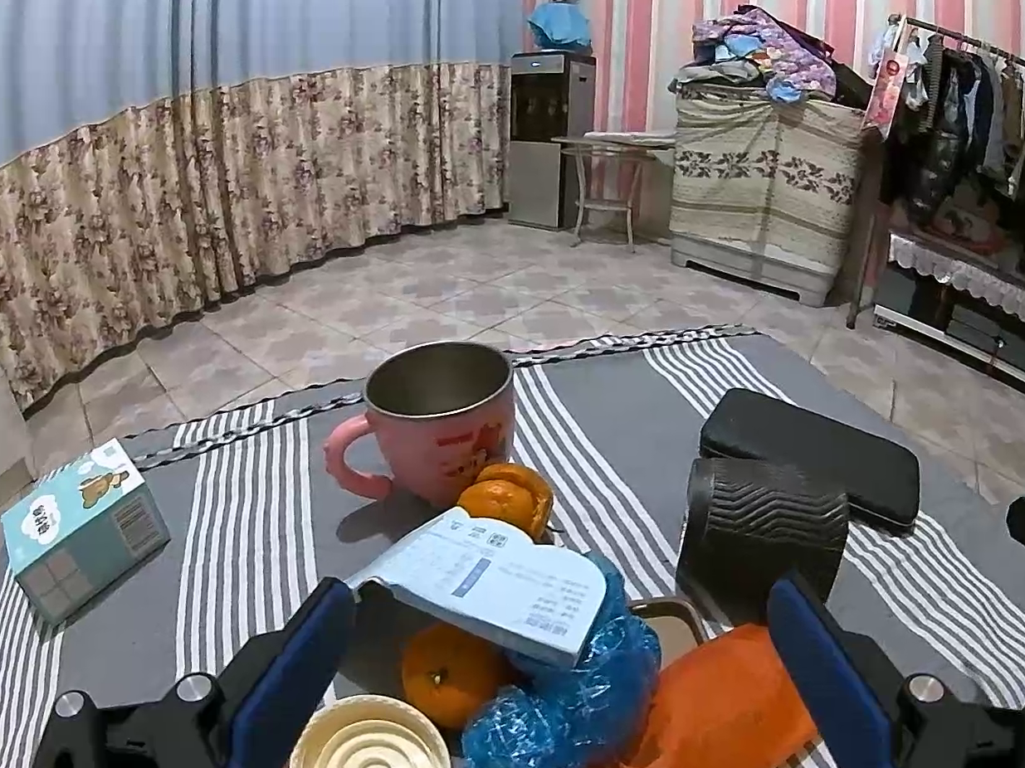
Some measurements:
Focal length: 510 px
If detections are sorted by top-left-origin y in descending order, which comes first, the pink cup @ (x=468, y=377) or the orange fruit @ (x=455, y=670)?
Answer: The orange fruit.
Starting at the camera, which would the arm touch after the shorter straight move, the pink cup @ (x=468, y=377) or the orange fruit @ (x=455, y=670)?
Answer: The orange fruit.
Moving the orange fruit @ (x=455, y=670) and the pink cup @ (x=468, y=377) only sideways so that one eclipses the other as seen from the camera, which gets eclipsed, the pink cup @ (x=468, y=377) or the orange fruit @ (x=455, y=670)?
Answer: The pink cup.
